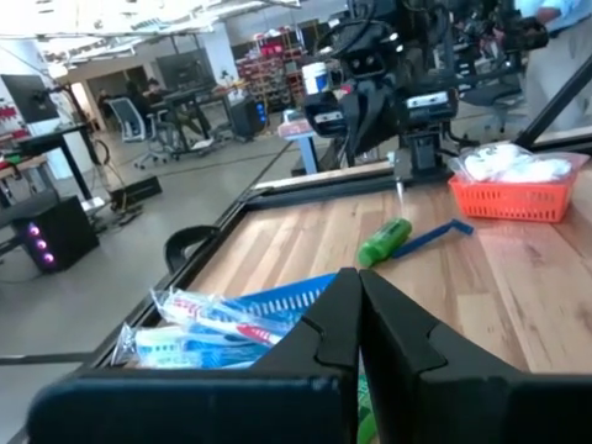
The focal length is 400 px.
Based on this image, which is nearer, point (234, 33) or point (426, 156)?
point (426, 156)

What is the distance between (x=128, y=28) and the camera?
4574 millimetres

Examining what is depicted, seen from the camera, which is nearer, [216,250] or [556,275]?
[556,275]

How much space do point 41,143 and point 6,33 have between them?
59.98 inches

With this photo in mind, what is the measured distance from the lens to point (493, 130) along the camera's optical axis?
3.256 m

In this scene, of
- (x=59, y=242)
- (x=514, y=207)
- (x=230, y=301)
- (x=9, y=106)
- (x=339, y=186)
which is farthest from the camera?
(x=9, y=106)

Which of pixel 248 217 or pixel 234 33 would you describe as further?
pixel 234 33

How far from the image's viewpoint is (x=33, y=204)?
3.396 meters

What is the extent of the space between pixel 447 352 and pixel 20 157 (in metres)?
4.180

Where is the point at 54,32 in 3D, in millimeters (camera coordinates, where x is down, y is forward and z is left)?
(-2000, 4382, 2535)

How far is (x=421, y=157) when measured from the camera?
2.354 feet

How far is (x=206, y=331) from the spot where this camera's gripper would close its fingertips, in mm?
289

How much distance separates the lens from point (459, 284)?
1.428 ft

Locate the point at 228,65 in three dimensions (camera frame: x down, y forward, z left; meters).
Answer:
(-1.875, 4.871, 0.797)

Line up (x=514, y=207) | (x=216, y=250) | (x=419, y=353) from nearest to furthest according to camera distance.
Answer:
1. (x=419, y=353)
2. (x=514, y=207)
3. (x=216, y=250)

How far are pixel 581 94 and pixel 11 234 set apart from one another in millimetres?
4183

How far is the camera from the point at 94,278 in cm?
302.2

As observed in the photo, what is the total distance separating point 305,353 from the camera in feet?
0.205

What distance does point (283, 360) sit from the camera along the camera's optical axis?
6.1 cm

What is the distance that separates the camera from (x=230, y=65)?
15.985 ft

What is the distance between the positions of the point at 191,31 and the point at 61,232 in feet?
8.987

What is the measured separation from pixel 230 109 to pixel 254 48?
765 millimetres

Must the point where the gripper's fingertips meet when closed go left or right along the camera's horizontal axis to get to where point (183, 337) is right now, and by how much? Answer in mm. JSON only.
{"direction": "left", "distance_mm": 117}

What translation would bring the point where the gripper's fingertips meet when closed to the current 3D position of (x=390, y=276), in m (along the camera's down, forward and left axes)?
(0.048, 0.381, -0.100)

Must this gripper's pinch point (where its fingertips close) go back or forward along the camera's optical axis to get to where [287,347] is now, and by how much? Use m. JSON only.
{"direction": "back", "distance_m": 0.043}

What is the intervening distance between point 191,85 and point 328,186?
4548mm

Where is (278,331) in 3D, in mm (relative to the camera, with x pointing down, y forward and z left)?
(100, 368, 16)
